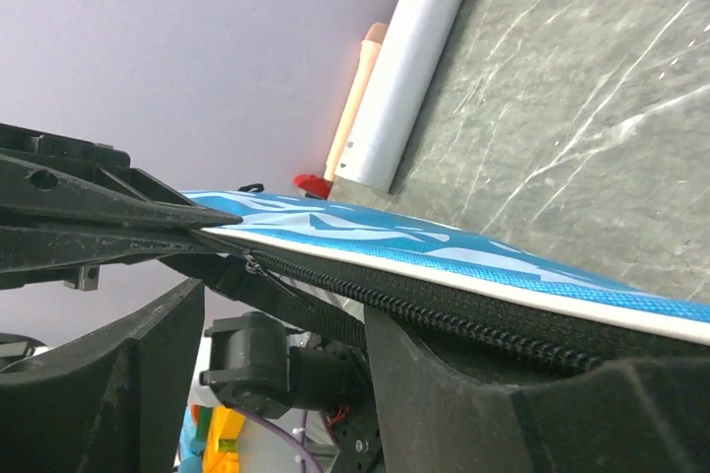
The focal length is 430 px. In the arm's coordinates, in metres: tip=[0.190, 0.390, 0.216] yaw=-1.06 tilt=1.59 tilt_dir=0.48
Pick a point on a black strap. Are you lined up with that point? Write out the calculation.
Black strap: pixel (290, 304)
Where the gripper would land if it went straight down: (652, 389)
Gap right in the picture ≈ -0.053 m
Gap up in the picture ≈ 0.032 m
Picture right, in the arm's axes = (cos(yaw), sin(yaw)) = (cos(-1.06), sin(-1.06)) = (0.489, -0.872)
Picture up, in the arm's axes = (-sin(yaw), cos(yaw)) = (0.872, 0.489)
Move = gap right × picture right + gap up × picture up = -0.053 × (0.489, -0.872) + 0.032 × (0.872, 0.489) = (0.002, 0.062) m
Target = tip + move = (0.190, 0.390) + (0.002, 0.062) = (0.192, 0.452) m
Distance to move = √(0.002² + 0.062²) = 0.062 m
Lined up (within 0.02 m)? 0.062 ≥ 0.02, so no
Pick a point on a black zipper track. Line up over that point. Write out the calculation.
Black zipper track: pixel (400, 310)
Where the gripper would land if it went straight down: (652, 389)
Gap right in the picture ≈ 0.041 m (as if seen from straight overhead; perspective puts the point's pixel left of the landing spot)
Gap up in the picture ≈ -0.029 m (as if seen from straight overhead; perspective puts the point's pixel above the landing spot)
Picture right, in the arm's axes = (cos(yaw), sin(yaw)) = (cos(-1.06), sin(-1.06)) = (0.489, -0.872)
Picture up, in the arm's axes = (-sin(yaw), cos(yaw)) = (0.872, 0.489)
Move = gap right × picture right + gap up × picture up = 0.041 × (0.489, -0.872) + (-0.029) × (0.872, 0.489) = (-0.005, -0.050) m
Target = tip + move = (0.190, 0.390) + (-0.005, -0.050) = (0.185, 0.340) m
Distance to move = √((-0.005)² + (-0.050)²) = 0.050 m
Lined up already (within 0.02 m)? 0.050 ≥ 0.02, so no
